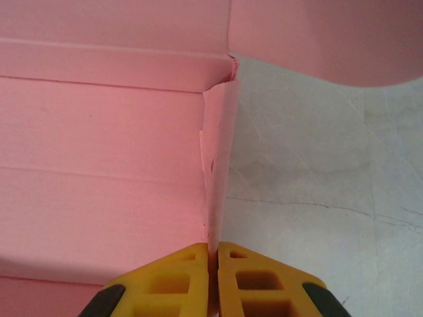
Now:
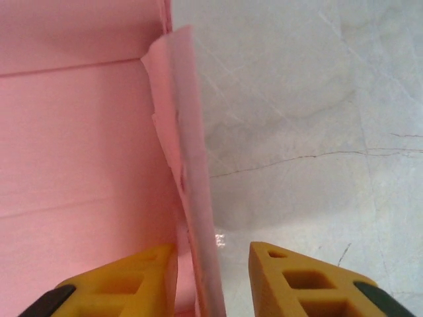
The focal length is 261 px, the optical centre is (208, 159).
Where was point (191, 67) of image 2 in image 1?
[246, 117]
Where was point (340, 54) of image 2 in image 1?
[360, 132]
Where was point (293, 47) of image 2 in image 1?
[324, 119]
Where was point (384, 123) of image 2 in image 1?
[393, 195]
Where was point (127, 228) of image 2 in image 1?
[169, 219]
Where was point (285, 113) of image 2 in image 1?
[309, 166]
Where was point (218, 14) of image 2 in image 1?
[273, 87]
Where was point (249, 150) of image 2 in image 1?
[274, 187]
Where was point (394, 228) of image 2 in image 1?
[395, 298]
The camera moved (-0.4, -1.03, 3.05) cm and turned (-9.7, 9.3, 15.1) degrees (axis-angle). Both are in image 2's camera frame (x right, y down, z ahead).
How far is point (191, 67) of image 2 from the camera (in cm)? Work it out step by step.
Match in image 1: (246, 117)
Lens distortion: small
Without the rotation = (246, 117) rotated by (9.7, -9.3, -15.1) degrees = (186, 68)
Disparity in x = 186 − 191 = -5 px, too small to triangulate
Depth by eye ≈ 8.1 cm
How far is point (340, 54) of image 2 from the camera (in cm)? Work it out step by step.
Match in image 1: (360, 132)
Lens distortion: small
Without the rotation = (360, 132) rotated by (9.7, -9.3, -15.1) degrees = (296, 58)
Disparity in x = 296 − 340 = -44 px
Pixels from centre = 296 − 208 = 88 px
Depth = (focal length × move right − pixels from centre × move ahead) / disparity = (261 × (-0.4) − 88 × 3.05) / (-44) = (-104.4 − 268.4) / (-44) = -372.8 / (-44) = 8.5 cm
